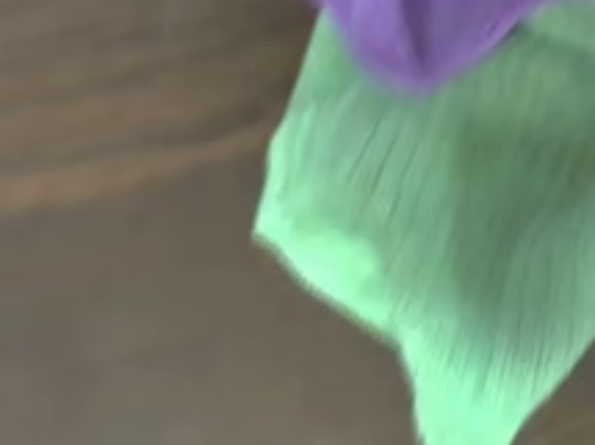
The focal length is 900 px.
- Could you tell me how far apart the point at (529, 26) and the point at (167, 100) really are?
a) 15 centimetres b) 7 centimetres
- a
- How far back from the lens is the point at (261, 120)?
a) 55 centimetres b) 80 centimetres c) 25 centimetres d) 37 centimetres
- d
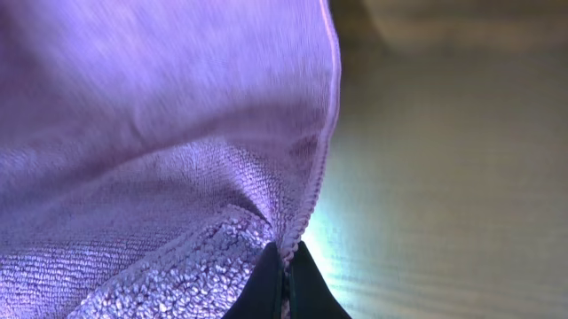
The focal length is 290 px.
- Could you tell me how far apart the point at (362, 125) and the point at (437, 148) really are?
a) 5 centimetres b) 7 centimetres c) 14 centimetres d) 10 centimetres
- a
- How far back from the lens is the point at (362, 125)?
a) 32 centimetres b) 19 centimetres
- b
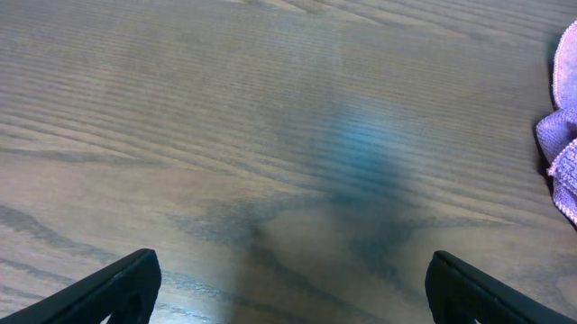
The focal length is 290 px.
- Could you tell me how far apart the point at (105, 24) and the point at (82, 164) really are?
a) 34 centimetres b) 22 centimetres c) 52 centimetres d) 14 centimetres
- d
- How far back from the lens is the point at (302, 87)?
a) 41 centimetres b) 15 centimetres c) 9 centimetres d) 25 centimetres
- d
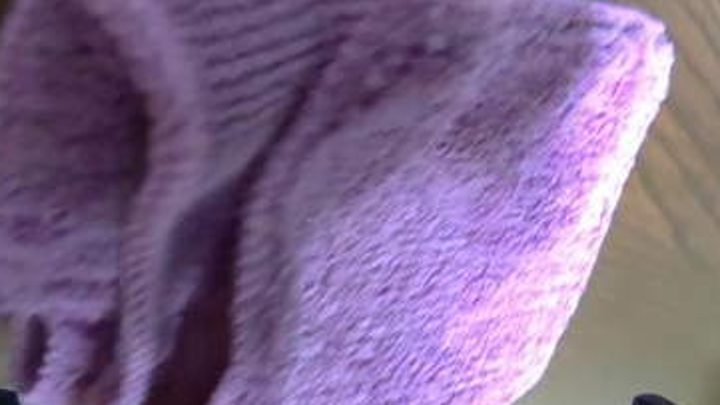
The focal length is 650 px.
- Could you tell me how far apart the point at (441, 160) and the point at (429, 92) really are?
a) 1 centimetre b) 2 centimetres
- b
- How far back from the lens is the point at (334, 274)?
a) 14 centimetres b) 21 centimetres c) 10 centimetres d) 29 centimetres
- c
